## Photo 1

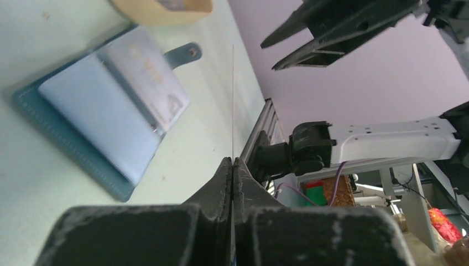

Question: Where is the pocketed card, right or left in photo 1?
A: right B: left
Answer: B: left

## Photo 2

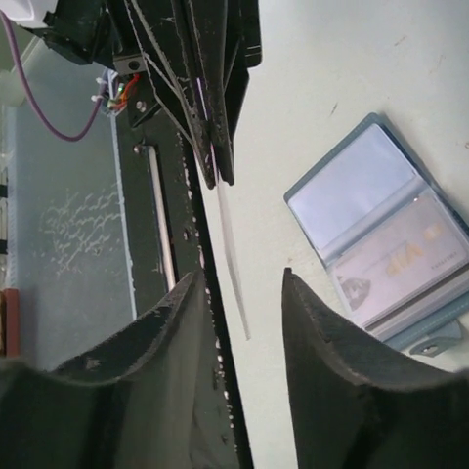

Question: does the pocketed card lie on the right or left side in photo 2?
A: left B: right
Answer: B: right

